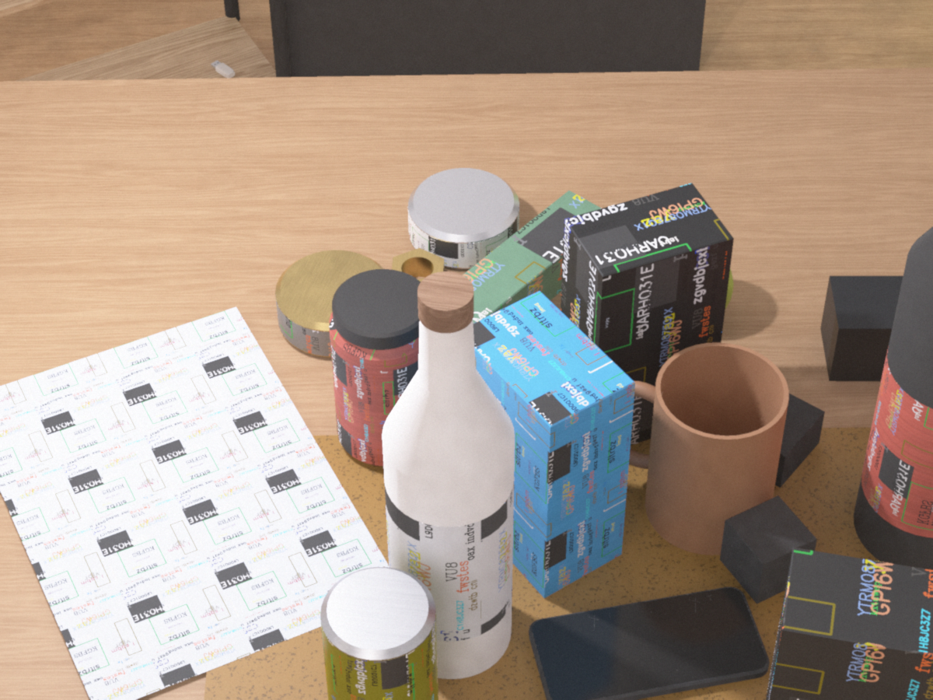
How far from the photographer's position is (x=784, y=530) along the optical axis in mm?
1272

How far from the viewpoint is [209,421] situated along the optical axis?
54.97 inches

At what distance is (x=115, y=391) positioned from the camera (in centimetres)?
141.7

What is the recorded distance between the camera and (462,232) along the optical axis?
148.6cm

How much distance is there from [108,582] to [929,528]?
0.531 metres

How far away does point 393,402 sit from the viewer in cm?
131.4

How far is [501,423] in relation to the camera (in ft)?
3.679

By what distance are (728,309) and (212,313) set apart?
1.260 ft

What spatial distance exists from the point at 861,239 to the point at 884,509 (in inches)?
12.56

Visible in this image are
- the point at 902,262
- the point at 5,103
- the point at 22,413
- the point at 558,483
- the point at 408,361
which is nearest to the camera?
the point at 558,483

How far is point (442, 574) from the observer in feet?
3.831

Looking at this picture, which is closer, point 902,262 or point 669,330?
point 669,330

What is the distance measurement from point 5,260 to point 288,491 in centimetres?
32.9

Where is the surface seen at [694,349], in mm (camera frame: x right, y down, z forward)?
(148, 0, 1284)

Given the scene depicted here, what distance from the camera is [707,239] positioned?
1270 millimetres

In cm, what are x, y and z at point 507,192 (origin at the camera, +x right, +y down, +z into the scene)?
(3.1, -12.0, 151.7)

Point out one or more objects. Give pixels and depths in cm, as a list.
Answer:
- jar (372, 355): 128.5 cm
- block (858, 325): 138.8 cm

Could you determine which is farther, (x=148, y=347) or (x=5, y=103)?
(x=5, y=103)
